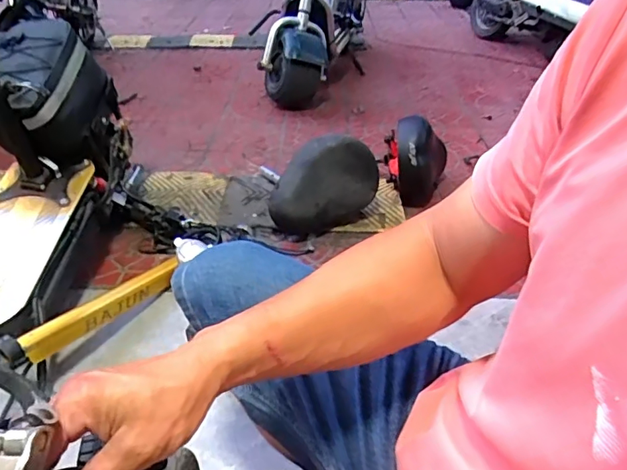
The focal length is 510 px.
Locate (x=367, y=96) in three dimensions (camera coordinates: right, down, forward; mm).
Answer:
(231, -592, 2164)

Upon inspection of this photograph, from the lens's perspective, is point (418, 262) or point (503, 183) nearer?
point (503, 183)

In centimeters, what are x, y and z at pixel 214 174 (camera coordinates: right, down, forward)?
(-30.3, -18.6, 154.8)

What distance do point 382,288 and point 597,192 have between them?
0.199 meters

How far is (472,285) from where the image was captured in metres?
0.431

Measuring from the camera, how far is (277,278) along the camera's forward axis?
556 mm

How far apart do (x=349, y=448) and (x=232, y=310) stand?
184 millimetres

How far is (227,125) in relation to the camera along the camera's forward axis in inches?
74.85

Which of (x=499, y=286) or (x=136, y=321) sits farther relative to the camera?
(x=136, y=321)

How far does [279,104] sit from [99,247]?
1.049 metres

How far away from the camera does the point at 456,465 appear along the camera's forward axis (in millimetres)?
337

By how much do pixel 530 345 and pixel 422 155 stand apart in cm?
110.4

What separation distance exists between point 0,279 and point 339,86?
1687 millimetres

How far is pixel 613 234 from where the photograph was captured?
0.244 meters

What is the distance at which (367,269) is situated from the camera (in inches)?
16.85

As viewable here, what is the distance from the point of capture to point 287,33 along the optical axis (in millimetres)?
1906

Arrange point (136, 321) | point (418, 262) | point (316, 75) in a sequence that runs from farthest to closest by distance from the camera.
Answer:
point (316, 75) > point (136, 321) > point (418, 262)

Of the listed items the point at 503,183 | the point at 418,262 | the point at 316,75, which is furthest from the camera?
the point at 316,75

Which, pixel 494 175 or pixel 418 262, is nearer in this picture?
pixel 494 175

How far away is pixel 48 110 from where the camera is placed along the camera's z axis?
1.015 metres

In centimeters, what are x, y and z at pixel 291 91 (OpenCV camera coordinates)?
(-8.6, -57.4, 202.2)

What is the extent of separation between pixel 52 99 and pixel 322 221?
0.647m

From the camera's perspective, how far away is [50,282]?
0.951 m
